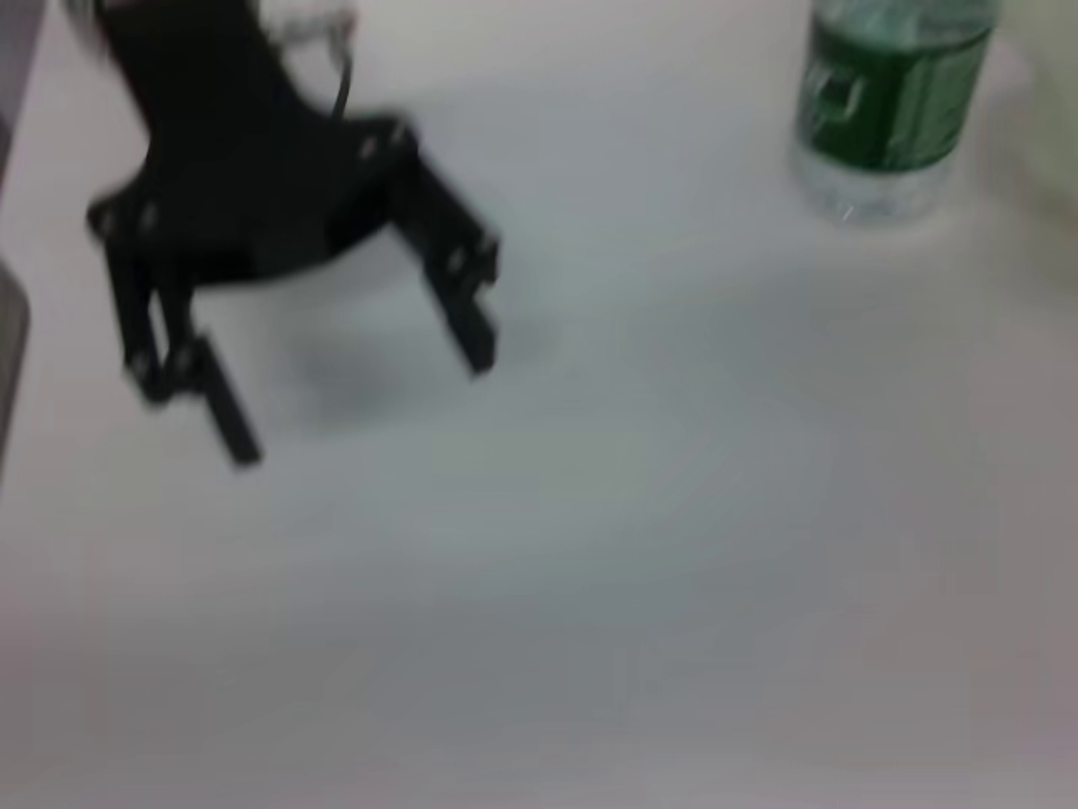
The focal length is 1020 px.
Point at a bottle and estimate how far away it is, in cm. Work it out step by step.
Position in the image: (893, 71)
Endpoints: (802, 93), (966, 116)
Size in pixels = √((966 − 802)² + (116 − 93)²) = 166 px
Actual size ≈ 5.5 cm
Depth = focal length × actual size / size in pixels = 1020 × 5.5 / 166 = 33.8 cm
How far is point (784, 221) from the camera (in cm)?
39.2
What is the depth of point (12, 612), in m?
0.32
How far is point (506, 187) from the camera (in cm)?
41.3
